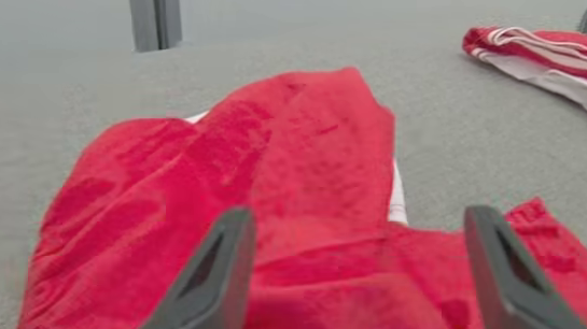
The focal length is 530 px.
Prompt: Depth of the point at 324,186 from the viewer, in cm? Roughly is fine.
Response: 19 cm.

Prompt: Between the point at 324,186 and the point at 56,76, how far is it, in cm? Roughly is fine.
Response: 26 cm.

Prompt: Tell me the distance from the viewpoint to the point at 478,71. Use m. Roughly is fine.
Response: 0.43 m.

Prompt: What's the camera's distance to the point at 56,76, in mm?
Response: 383 mm.

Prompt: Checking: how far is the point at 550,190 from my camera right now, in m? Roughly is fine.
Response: 0.30 m.

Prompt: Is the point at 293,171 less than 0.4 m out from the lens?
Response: Yes.

